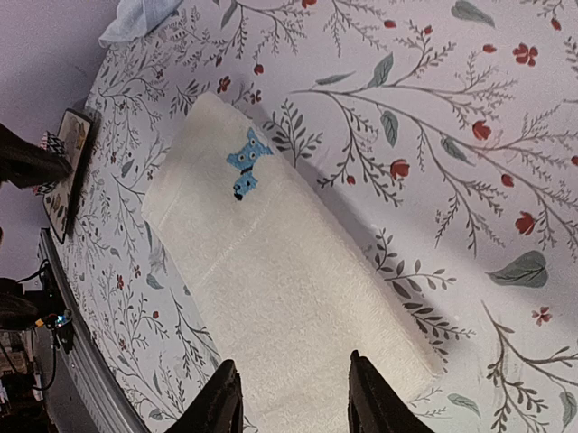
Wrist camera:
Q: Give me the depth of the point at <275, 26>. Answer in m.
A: Maybe 0.230 m.
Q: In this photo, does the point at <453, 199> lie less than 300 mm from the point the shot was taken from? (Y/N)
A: Y
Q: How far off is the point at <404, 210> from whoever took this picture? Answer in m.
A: Depth: 0.164 m.
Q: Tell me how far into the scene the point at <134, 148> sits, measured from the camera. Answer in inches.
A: Looks like 12.9 in.
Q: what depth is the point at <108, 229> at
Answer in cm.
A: 34.4 cm, roughly.
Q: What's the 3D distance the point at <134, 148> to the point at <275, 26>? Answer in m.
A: Just about 0.214 m.
